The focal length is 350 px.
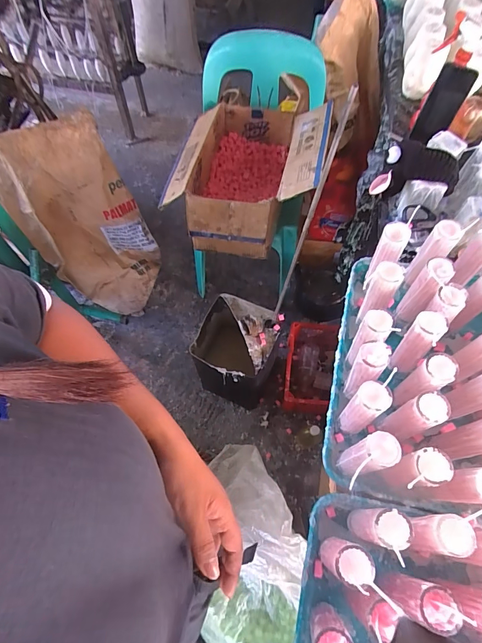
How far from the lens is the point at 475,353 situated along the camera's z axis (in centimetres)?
50.0

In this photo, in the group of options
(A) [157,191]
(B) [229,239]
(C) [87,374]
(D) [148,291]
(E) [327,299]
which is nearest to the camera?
(C) [87,374]

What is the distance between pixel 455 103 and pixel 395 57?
0.52 meters

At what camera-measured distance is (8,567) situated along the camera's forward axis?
0.15 metres

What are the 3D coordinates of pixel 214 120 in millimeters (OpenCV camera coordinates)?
(-88, -650, 1205)

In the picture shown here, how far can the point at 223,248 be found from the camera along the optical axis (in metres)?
1.13

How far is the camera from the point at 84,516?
0.18 m

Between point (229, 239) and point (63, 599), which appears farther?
point (229, 239)

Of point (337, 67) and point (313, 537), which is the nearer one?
point (313, 537)

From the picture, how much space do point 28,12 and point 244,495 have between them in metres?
2.13

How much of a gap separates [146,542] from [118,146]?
2.42m

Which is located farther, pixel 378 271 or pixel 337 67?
pixel 337 67

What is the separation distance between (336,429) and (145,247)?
4.110 feet

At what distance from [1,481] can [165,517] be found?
132mm

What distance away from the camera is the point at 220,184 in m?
1.27

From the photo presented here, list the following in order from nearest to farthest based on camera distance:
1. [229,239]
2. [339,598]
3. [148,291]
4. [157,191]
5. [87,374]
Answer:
[87,374] < [339,598] < [229,239] < [148,291] < [157,191]

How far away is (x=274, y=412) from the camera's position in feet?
4.41

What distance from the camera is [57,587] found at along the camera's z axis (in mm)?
163

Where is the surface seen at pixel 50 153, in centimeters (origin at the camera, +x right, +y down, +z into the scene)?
(-61.4, -53.5, 117.2)

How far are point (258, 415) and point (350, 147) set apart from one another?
103.2 cm

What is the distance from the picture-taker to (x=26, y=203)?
4.034ft

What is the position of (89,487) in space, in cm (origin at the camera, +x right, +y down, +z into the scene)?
(-8.6, 9.4, 19.1)

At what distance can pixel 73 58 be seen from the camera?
5.892ft
